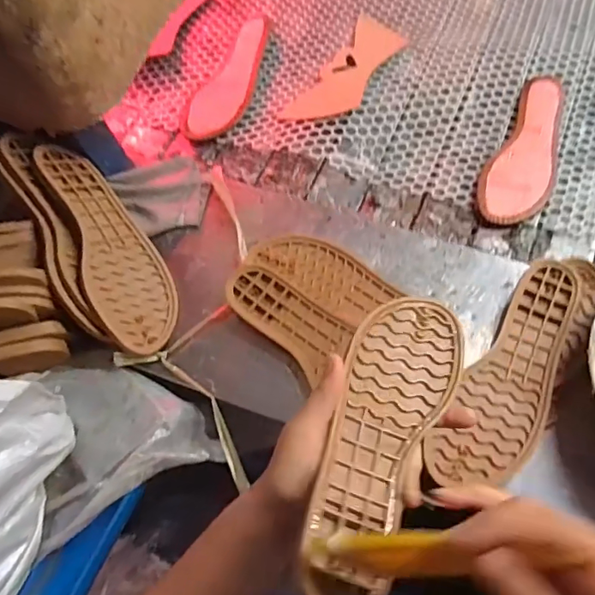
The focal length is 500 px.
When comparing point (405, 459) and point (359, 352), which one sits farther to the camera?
point (359, 352)

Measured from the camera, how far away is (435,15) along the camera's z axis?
714 mm

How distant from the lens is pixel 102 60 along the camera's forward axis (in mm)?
500

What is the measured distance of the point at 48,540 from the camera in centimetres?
42.8

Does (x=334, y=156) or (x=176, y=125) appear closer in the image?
(x=334, y=156)

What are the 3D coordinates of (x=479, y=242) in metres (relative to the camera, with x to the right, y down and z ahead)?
(0.202, -0.060, 0.541)

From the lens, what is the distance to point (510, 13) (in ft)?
2.266

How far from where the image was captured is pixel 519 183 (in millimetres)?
555

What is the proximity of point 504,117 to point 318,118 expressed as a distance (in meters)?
0.231

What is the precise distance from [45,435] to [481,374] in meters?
0.355

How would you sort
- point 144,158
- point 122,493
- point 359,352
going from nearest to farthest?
point 359,352 → point 122,493 → point 144,158

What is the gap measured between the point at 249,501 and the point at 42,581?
246 millimetres

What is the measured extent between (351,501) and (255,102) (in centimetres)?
54.0

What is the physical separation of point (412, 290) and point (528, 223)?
0.533 ft

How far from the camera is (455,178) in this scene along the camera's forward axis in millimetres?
583

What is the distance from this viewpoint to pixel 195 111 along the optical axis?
2.240 ft

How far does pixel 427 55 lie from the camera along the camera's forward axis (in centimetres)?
65.7

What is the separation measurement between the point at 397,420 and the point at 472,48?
54.5 centimetres

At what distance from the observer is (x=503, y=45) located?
65.6 cm

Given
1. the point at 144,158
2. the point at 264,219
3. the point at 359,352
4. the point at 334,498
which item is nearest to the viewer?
the point at 334,498

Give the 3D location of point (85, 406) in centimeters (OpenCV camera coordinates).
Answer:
(-19.2, 10.1, 47.9)

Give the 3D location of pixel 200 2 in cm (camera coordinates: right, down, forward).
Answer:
(-13.9, -43.4, 78.6)
